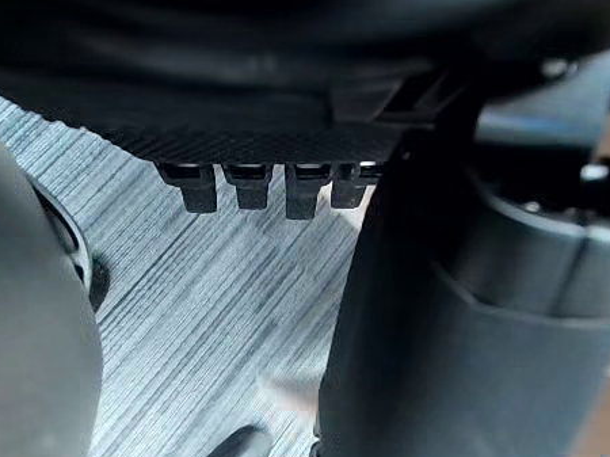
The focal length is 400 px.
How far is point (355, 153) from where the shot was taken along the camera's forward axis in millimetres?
74

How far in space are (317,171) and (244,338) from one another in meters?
0.517

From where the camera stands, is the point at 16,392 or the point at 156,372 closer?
the point at 16,392

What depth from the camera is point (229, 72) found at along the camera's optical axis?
0.048m

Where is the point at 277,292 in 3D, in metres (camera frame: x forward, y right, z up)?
(0.626, -0.043, -0.100)

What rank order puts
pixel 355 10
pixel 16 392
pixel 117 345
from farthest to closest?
pixel 117 345
pixel 16 392
pixel 355 10

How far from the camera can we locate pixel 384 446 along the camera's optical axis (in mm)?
50

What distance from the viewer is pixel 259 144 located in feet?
0.226

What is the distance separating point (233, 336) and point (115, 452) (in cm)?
22.2

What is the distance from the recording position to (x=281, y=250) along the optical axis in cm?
64.1

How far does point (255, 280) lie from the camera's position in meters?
0.616

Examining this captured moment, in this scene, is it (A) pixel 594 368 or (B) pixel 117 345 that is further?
(B) pixel 117 345

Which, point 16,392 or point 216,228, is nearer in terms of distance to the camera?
point 16,392

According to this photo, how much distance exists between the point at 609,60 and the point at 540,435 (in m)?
0.042

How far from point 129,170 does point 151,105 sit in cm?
57.4

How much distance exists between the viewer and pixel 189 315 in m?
0.568

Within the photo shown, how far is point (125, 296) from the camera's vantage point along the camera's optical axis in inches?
21.27

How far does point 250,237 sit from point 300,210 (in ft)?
1.558

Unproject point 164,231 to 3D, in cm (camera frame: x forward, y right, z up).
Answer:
(57.7, -20.4, -0.4)

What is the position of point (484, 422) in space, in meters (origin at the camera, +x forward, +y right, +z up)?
(0.046, 0.021, -0.022)

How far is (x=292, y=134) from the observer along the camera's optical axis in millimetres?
63

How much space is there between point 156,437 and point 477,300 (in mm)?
599

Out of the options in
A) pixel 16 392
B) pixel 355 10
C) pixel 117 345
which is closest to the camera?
pixel 355 10
